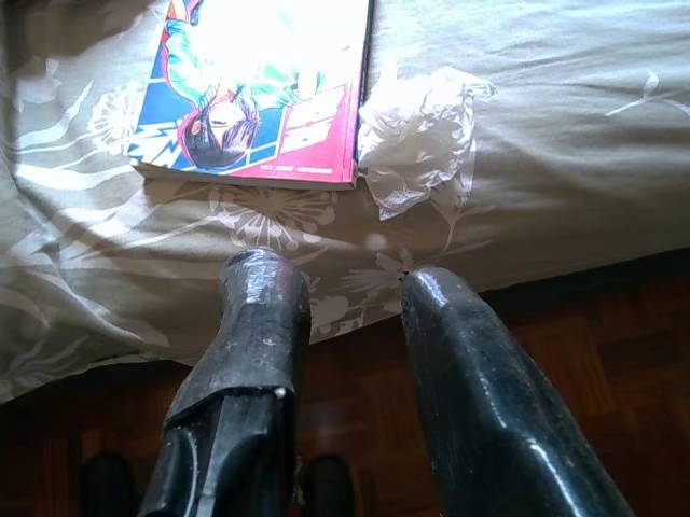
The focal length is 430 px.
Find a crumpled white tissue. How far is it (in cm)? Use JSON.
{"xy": [417, 140], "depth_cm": 29.0}
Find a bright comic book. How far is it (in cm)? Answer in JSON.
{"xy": [259, 86], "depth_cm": 29.7}
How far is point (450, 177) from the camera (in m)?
0.294
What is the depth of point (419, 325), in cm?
8.7
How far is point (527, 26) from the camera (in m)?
0.305
